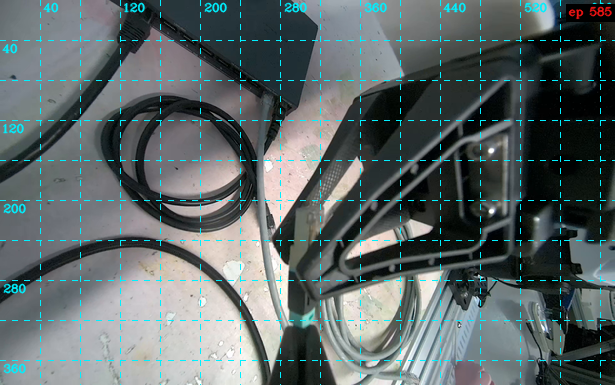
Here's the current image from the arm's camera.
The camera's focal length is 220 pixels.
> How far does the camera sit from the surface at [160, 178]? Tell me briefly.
Around 16.8 centimeters.
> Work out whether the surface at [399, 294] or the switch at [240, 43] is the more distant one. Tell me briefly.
That would be the surface at [399, 294].
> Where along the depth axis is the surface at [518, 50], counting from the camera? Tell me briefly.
The depth is 6.1 centimeters.
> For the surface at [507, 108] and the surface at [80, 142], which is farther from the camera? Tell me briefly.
The surface at [80, 142] is the more distant one.
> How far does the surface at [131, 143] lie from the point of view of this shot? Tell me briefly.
16.1 centimeters.
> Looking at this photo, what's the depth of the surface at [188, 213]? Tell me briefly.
The camera is 17.7 centimeters from the surface at [188, 213].
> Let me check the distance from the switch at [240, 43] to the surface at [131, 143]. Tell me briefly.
roughly 11.8 centimeters
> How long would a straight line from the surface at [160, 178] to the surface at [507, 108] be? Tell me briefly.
Looks like 19.9 centimeters.
